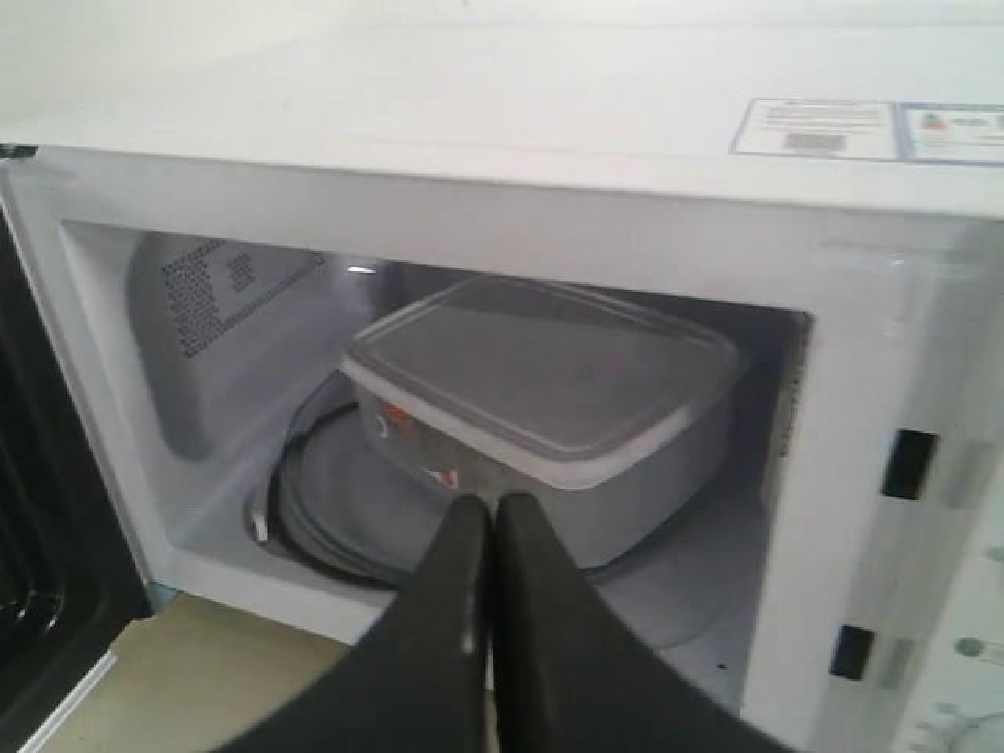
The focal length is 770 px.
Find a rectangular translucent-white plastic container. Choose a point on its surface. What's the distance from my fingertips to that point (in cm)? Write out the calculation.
Where the fingertips would meet: pixel (495, 549), depth ≈ 12.0 cm
Rectangular translucent-white plastic container: pixel (576, 399), depth ≈ 35.7 cm
Ahead = object depth - fingertip depth = 35.7 - 12.0 = 23.7 cm
Right of the fingertips ≈ 3.6 cm
Down from the fingertips ≈ -0.7 cm
Straight-line distance = √(ahead² + right² + down²) = √(23.7² + 3.6² + (-0.7)²) = 24.0 cm
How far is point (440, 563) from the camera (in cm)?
9.3
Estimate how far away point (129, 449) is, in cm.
35.8
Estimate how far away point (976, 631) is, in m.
0.198
